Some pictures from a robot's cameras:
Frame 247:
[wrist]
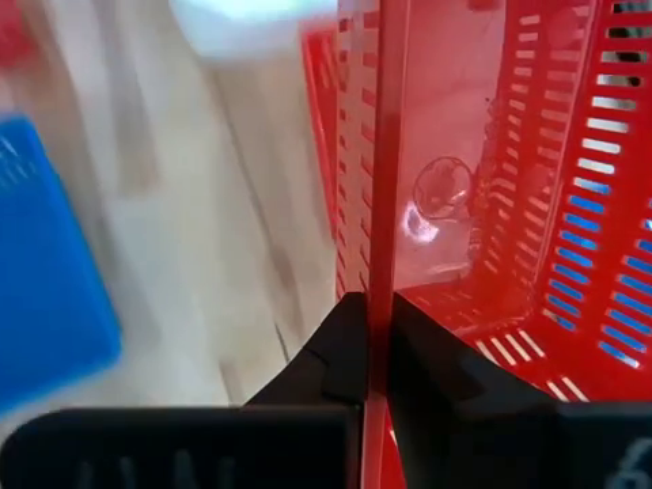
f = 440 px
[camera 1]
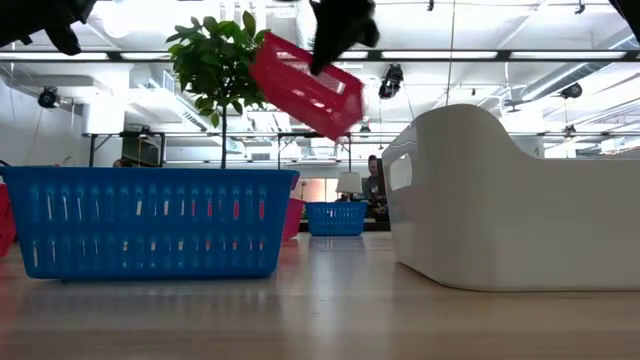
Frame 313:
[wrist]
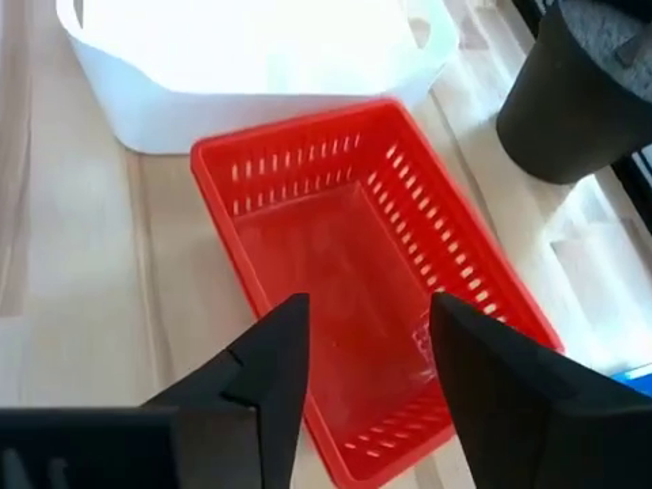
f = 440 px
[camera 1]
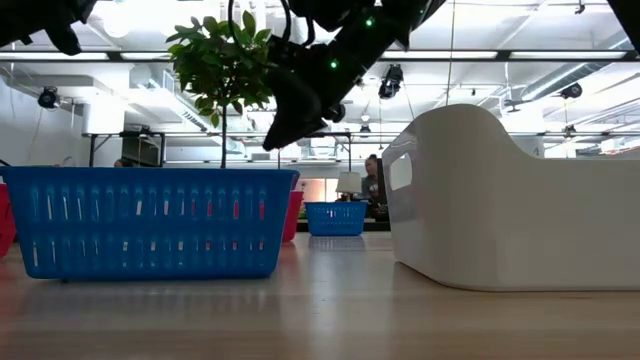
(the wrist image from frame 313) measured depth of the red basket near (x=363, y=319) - 24 centimeters
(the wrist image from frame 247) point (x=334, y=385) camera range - 6 centimeters
